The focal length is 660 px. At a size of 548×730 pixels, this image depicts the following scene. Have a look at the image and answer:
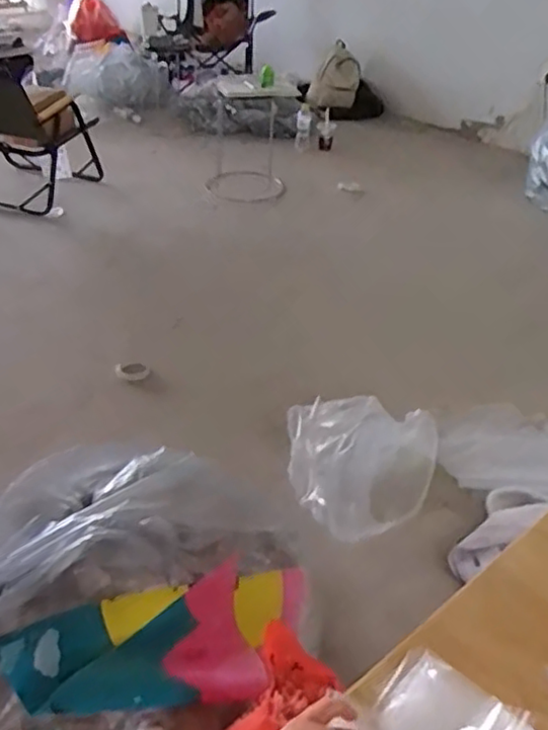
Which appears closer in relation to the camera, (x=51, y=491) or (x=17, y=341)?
(x=51, y=491)

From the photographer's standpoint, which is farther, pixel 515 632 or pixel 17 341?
pixel 17 341

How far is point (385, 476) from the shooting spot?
57.28 inches

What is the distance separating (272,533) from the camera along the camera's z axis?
3.932 ft

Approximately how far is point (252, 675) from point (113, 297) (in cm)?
145.8

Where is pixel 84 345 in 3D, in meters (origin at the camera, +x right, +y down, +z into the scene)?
(-0.606, -0.064, 2.068)

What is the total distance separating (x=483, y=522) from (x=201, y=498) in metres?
0.645

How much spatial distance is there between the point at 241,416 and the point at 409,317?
72.2 cm

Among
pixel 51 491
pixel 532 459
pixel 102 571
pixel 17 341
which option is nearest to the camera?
pixel 102 571

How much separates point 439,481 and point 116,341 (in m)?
1.091

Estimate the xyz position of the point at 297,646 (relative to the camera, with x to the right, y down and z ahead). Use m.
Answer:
(0.032, 0.405, 0.970)

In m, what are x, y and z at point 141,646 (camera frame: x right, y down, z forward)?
(-0.200, 0.419, 0.991)

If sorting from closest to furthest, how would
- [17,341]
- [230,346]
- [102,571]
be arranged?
[102,571]
[17,341]
[230,346]

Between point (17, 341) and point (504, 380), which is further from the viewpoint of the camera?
point (504, 380)

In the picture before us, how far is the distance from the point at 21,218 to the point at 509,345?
6.437 feet

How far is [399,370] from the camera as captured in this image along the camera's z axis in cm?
238.0

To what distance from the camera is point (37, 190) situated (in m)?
2.599

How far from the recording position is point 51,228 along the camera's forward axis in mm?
2652

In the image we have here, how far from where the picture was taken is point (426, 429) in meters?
1.467

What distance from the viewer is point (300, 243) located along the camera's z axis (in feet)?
7.838

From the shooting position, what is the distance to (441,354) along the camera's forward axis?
2.378 meters

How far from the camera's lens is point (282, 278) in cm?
236.2

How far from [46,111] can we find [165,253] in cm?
70.9
